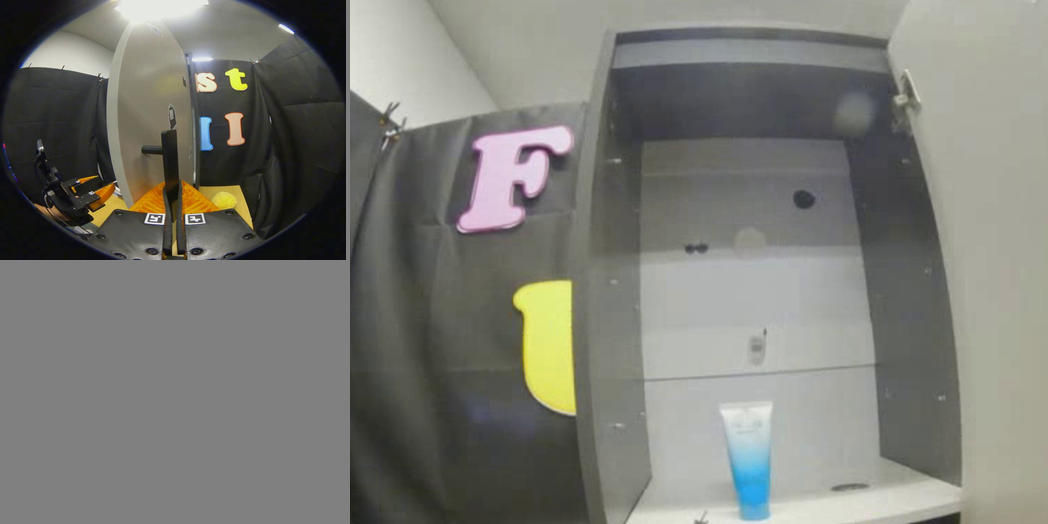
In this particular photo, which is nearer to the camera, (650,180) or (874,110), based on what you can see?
(874,110)

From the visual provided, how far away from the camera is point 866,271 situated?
70.3 cm

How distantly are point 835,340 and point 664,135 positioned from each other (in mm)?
515

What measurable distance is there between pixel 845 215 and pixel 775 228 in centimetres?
13.5

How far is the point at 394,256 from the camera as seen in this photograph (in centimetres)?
98.7

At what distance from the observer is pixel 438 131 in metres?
1.184

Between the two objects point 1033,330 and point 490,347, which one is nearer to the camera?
point 1033,330

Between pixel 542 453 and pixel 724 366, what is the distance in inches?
20.00

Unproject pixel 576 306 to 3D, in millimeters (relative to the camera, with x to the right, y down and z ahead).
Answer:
(-115, 44, 398)

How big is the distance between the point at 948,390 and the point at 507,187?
1.118m

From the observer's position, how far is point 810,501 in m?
0.423

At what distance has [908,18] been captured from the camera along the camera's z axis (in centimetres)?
45.4

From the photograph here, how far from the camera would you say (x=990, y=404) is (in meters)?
0.318

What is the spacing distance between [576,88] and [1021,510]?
3.087 m

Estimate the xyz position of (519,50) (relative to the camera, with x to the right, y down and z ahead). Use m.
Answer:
(-1.108, -1.489, 2.241)

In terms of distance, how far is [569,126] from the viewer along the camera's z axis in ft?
3.944

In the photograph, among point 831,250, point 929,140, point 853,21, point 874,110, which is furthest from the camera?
point 853,21

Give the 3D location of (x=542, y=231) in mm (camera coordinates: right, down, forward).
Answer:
(-387, -95, 1051)

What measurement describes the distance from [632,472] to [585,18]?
2.502 metres

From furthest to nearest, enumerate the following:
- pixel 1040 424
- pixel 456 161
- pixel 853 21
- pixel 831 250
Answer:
pixel 853 21, pixel 456 161, pixel 831 250, pixel 1040 424

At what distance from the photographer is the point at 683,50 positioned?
1.778 feet

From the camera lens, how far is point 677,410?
64.4 cm

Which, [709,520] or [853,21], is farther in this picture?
[853,21]
